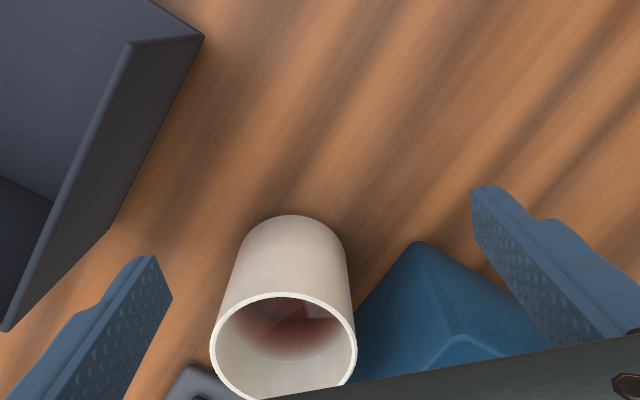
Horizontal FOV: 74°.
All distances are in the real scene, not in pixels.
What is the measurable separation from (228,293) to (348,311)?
2.29 inches

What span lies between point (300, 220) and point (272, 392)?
0.093 metres

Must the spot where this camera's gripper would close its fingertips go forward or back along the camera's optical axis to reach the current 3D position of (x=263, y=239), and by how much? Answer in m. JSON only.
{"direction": "forward", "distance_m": 0.082}

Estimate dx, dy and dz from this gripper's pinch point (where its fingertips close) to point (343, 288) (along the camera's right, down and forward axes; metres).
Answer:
(0.014, 0.028, 0.062)

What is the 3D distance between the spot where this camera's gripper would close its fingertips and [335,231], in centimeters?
11.5

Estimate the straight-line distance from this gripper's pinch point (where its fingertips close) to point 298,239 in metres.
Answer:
0.078

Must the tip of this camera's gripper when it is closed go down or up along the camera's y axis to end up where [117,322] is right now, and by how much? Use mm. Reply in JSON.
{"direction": "down", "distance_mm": 18}

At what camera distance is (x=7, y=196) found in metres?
0.228

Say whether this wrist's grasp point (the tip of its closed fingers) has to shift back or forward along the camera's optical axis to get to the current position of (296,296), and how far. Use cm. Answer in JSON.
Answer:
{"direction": "forward", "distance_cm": 3.2}

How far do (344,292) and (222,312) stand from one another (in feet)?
0.195

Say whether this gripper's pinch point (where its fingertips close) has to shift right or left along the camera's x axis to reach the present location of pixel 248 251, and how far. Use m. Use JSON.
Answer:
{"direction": "left", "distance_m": 0.036}

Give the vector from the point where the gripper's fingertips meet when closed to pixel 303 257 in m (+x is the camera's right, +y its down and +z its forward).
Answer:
(-0.006, 0.012, 0.061)

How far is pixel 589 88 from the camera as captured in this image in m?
0.234

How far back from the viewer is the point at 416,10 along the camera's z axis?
218mm

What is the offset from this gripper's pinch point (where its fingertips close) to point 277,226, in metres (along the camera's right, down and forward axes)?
(-0.022, -0.001, 0.092)

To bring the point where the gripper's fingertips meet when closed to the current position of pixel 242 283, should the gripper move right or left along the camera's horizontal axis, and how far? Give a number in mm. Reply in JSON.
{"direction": "left", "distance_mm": 34}

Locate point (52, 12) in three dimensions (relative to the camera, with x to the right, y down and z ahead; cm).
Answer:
(-13.0, -9.1, 20.8)

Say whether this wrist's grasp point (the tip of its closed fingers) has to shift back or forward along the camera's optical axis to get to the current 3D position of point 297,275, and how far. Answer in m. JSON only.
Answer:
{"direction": "forward", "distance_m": 0.045}

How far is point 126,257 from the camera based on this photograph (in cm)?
27.2

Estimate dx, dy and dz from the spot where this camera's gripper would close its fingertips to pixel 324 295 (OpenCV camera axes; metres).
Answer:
(0.004, 0.026, 0.039)
